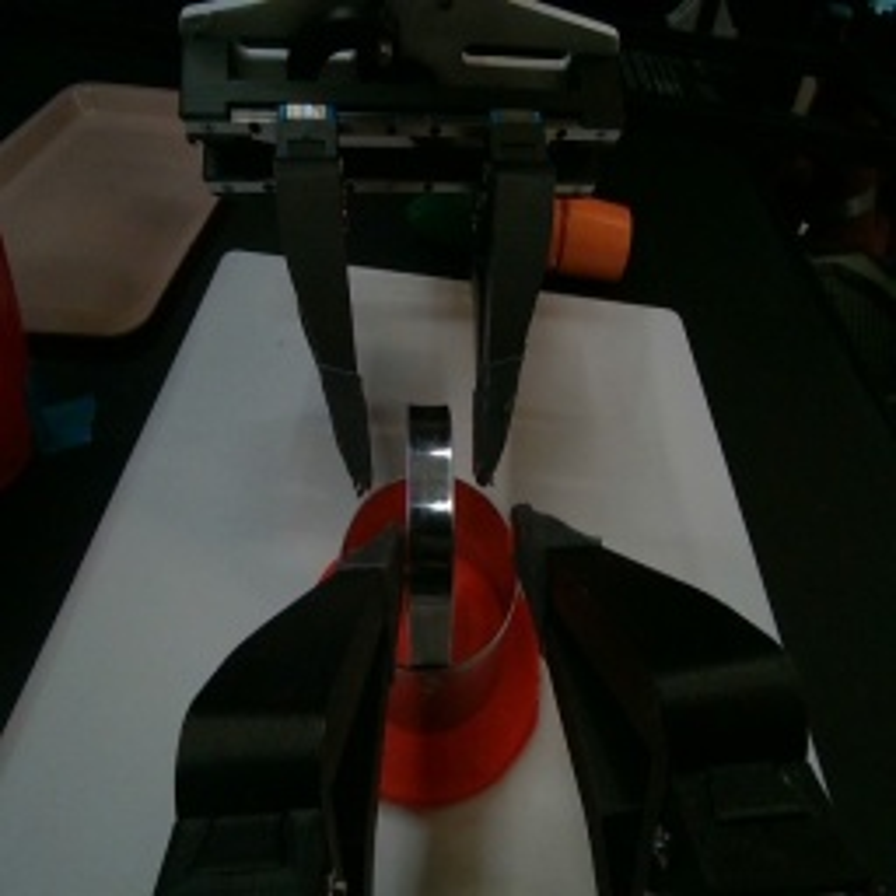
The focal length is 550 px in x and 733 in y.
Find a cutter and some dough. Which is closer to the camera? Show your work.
Cutter: pixel (428, 526), depth ≈ 13.2 cm
Dough: pixel (453, 768), depth ≈ 17.7 cm
Comparison: 13.2 < 17.7
Answer: cutter
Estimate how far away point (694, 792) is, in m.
0.070
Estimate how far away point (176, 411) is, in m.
0.259
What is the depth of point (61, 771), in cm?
17.2
